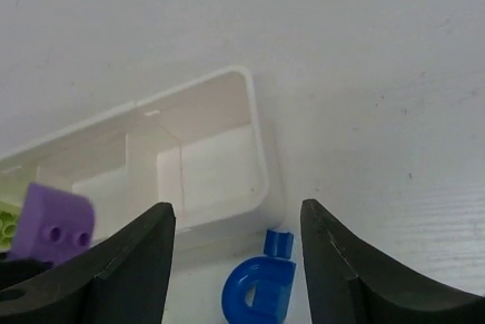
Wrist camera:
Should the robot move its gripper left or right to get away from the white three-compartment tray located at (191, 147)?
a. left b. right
b.
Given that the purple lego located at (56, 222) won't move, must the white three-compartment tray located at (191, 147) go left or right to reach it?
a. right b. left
b.
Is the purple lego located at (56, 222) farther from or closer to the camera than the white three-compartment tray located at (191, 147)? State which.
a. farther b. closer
b.
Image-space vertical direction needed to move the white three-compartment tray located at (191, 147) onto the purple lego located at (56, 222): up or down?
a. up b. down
b.
